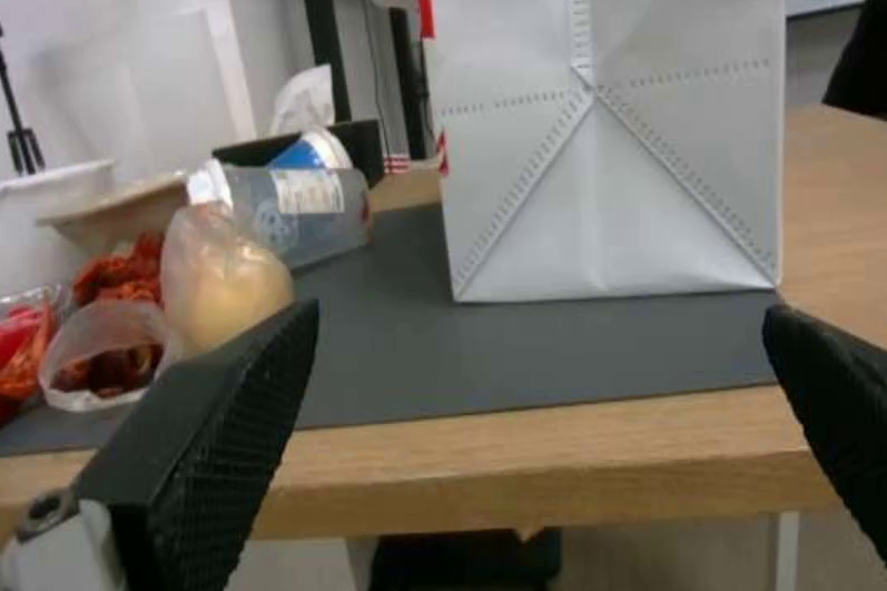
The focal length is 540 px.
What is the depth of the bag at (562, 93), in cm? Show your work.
Physical size ≈ 18.3 cm
Edge pixels: (431, 96), (783, 89)
Size in the image = √((783 − 431)² + (96 − 89)²) = 352 px
Depth = focal length × physical size ÷ size in the image = 540 × 18.3 ÷ 352 = 28.1 cm
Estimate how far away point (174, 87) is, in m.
0.821
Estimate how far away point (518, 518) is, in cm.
19.6
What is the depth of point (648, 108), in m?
0.280
